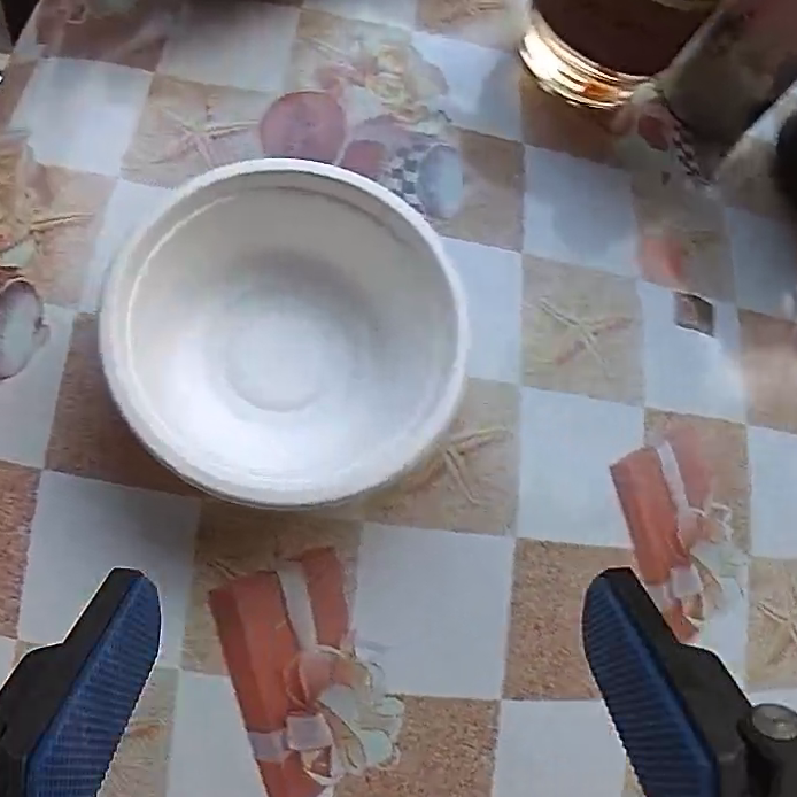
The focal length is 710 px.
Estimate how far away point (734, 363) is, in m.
0.319
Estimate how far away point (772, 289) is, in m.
0.338
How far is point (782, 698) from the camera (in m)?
0.274
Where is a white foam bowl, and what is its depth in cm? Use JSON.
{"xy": [281, 322], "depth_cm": 28.0}
